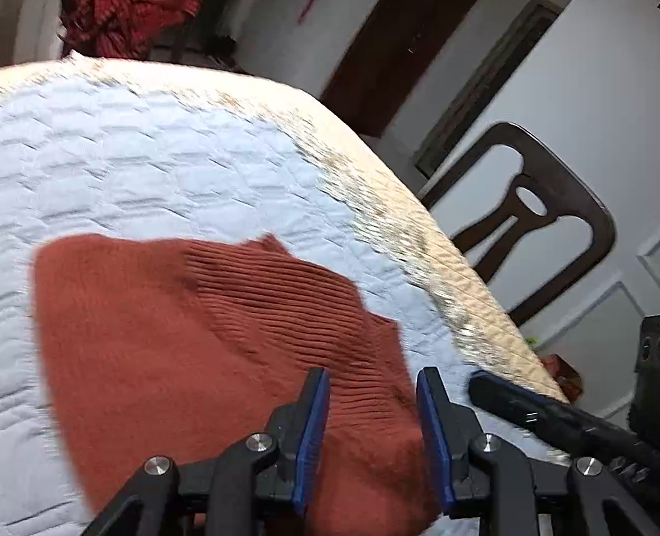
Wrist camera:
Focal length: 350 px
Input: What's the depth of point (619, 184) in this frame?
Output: 37.3 in
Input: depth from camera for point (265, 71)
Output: 98.5 in
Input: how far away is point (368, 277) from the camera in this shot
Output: 11.7 in
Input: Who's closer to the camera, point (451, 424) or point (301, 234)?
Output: Point (451, 424)
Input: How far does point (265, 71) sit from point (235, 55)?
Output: 23.8 in
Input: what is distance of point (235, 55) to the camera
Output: 108.7 in
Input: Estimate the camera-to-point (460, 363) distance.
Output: 10.6 in
